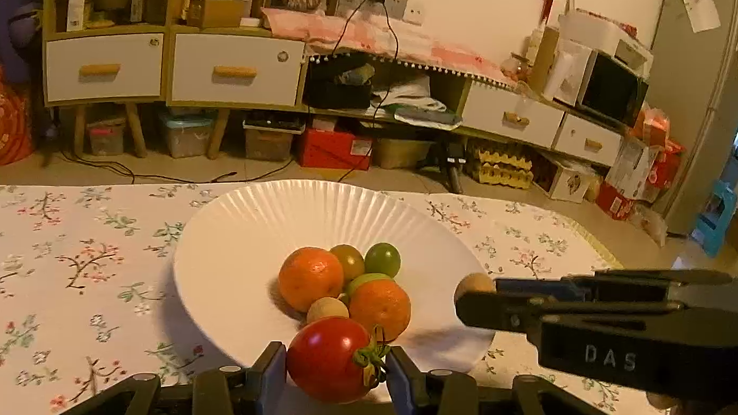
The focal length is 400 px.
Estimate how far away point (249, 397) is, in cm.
10.0
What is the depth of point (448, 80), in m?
1.184
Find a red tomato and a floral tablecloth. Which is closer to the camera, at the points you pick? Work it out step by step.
Red tomato: at (329, 359), depth ≈ 13.9 cm
Floral tablecloth: at (28, 270), depth ≈ 23.3 cm
Comparison: 13.9 < 23.3
Closer: red tomato
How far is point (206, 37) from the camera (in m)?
0.892
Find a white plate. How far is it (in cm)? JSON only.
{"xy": [252, 238], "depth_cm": 28.1}
